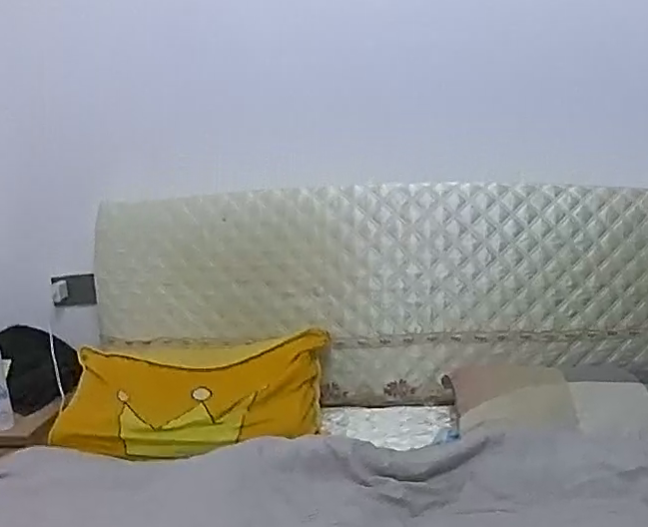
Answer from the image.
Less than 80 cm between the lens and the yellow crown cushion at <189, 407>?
No.
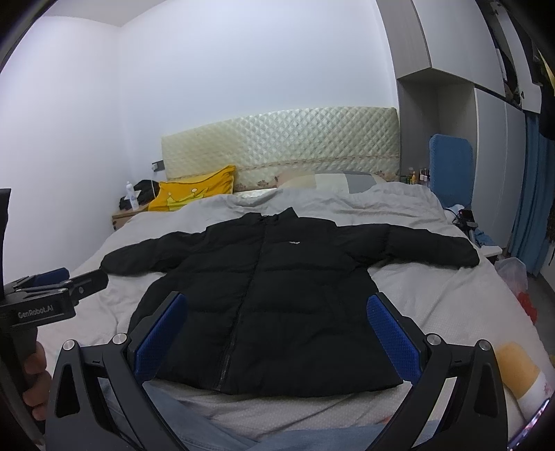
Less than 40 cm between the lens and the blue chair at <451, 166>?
No.
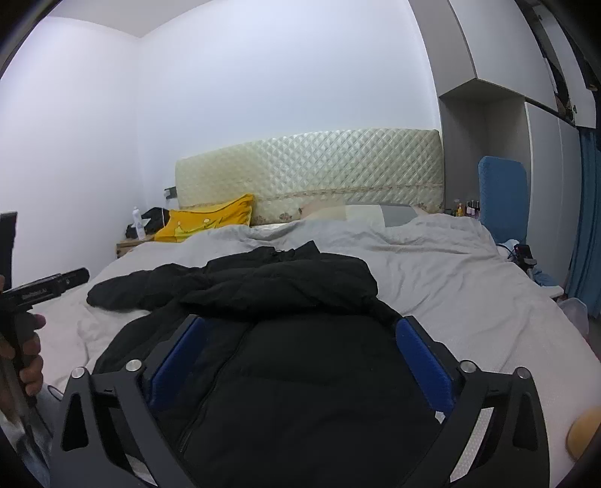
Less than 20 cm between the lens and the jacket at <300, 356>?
No.
